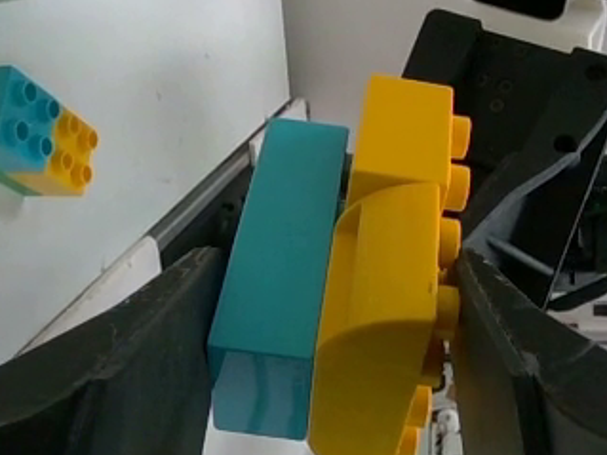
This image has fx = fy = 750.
Query: What is the Euclidean distance between pixel (263, 10) and the cyan lego at (273, 267)?
A) 575mm
B) 1174mm
C) 822mm
D) 403mm
Result: A
Query: How far apart, point to point, are pixel (600, 368) and pixel (446, 164)?
A) 24mm
B) 41mm
C) 69mm
D) 14mm
Result: C
Query: What depth does the camera see pixel (600, 368) at?
A) 39mm
B) 84mm
C) 18mm
D) 181mm
Result: B
Query: Give me the direct distance from pixel (193, 383) to pixel (130, 147).
A) 334mm
B) 686mm
C) 163mm
D) 80mm
Result: A
Query: Which one's further back, the cyan lego at (273, 267) or pixel (117, 149)?
A) the cyan lego at (273, 267)
B) pixel (117, 149)
Result: B
